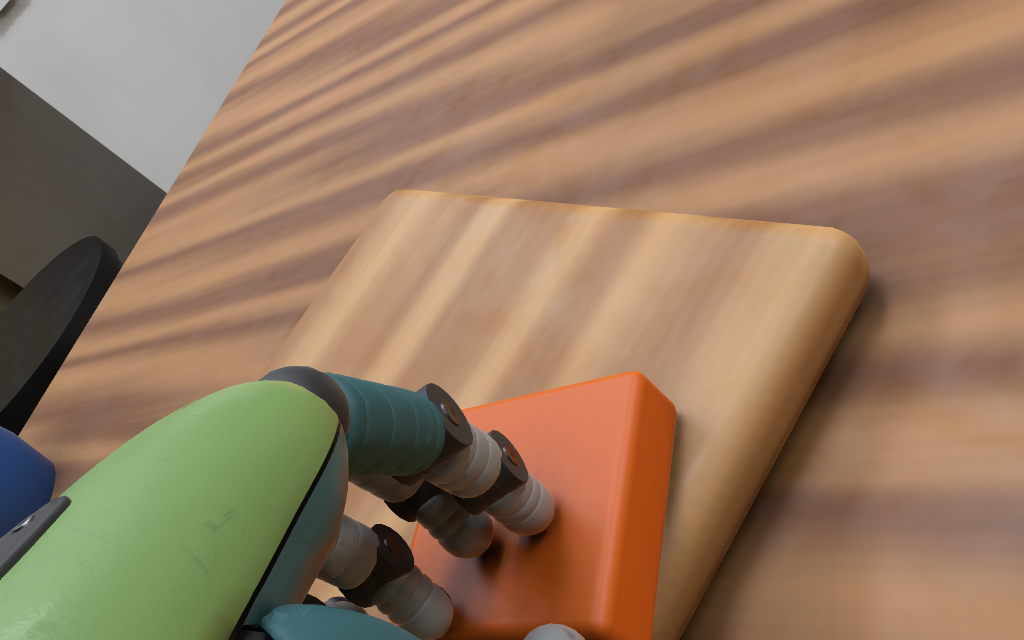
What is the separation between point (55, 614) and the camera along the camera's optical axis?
0.270ft

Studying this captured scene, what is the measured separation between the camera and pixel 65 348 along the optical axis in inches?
56.01

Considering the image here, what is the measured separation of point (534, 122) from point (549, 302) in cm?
16.1

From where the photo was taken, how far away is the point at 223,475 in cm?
10.7

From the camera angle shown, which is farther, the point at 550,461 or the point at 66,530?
the point at 550,461

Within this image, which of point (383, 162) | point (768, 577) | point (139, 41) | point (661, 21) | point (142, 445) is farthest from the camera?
point (139, 41)

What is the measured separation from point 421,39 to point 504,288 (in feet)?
1.10

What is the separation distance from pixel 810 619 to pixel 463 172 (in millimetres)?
299

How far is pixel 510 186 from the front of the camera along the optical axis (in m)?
0.42

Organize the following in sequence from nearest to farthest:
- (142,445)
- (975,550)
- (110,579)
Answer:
(110,579), (142,445), (975,550)

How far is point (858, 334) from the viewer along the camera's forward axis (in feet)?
0.81

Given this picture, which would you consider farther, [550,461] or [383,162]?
[383,162]

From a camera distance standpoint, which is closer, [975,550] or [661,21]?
[975,550]

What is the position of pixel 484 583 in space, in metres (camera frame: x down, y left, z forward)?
(0.065, 0.007, 0.218)

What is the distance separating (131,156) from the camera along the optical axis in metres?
1.65

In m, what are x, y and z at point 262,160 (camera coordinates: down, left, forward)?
(-0.121, 0.189, 0.674)

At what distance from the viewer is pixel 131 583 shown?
8.8 cm

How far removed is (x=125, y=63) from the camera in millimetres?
1673

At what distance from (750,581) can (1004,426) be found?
7.1cm

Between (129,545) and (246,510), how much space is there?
0.048 ft

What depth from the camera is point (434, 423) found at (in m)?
0.17

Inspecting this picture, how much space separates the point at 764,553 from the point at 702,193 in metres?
0.14

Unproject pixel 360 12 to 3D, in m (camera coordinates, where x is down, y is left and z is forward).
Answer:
(-0.253, 0.125, 0.733)
